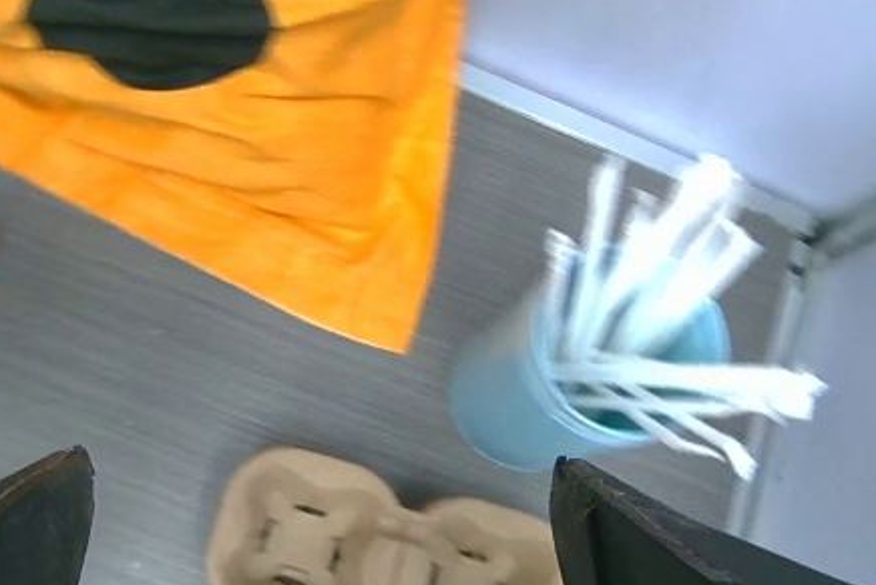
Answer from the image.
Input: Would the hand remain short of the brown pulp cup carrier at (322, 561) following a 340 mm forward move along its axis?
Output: no
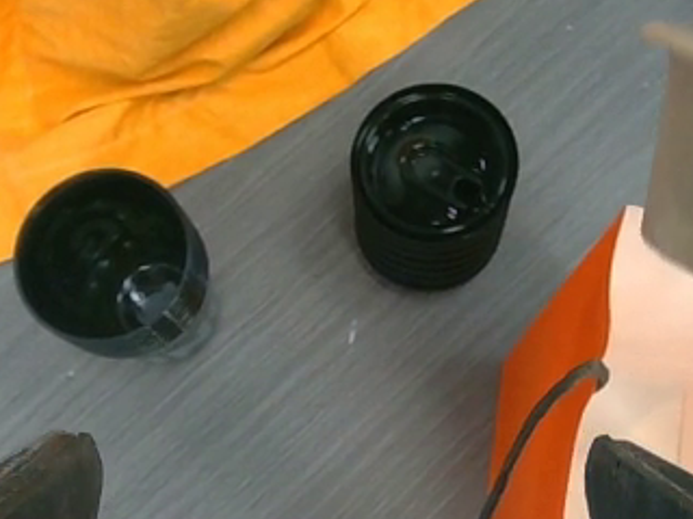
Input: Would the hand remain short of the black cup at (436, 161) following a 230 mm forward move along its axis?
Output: yes
